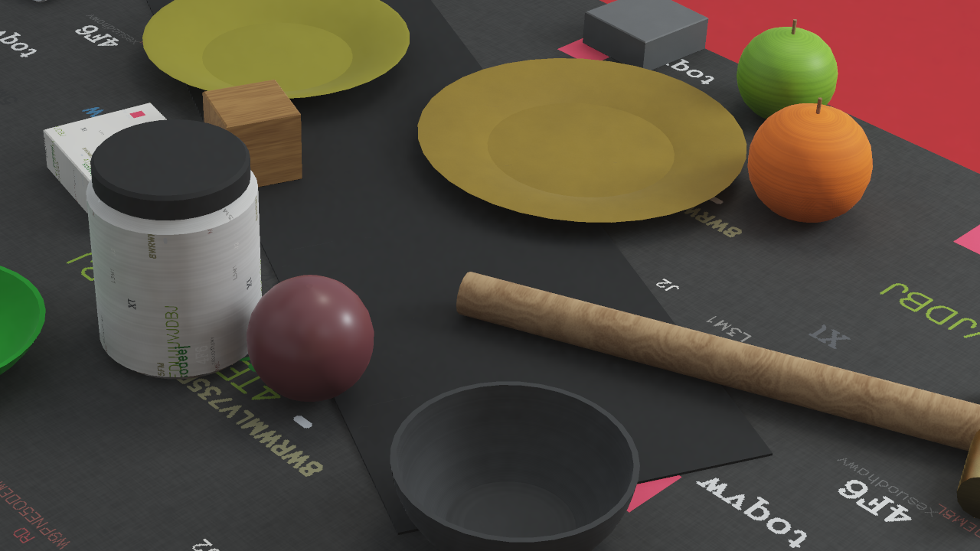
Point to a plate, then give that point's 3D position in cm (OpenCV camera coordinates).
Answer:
(582,140), at (6.1, -8.9, 120.9)

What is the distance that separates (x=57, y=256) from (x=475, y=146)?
27.9 centimetres

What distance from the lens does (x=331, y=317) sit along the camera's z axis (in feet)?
3.070

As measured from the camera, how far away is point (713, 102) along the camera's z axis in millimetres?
1238

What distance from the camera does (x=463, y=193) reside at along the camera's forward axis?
3.790ft

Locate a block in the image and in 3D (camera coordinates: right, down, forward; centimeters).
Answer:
(260, 128), at (-14.1, -9.1, 112.7)

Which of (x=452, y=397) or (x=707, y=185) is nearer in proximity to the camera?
(x=452, y=397)

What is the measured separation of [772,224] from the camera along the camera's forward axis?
114.3 centimetres

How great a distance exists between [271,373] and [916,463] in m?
0.338

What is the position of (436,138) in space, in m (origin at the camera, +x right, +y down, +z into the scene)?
(-0.035, -0.089, 1.185)

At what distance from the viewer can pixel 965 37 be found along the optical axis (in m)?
3.105

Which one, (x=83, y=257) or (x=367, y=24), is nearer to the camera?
(x=83, y=257)

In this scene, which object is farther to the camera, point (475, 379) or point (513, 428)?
point (475, 379)

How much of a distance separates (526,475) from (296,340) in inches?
5.31

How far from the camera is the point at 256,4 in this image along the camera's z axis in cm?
134.0

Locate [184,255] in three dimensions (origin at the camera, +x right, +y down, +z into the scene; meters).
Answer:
(-0.156, -0.010, 0.937)

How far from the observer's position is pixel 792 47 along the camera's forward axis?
1214 mm

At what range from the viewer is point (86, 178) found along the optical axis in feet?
3.612
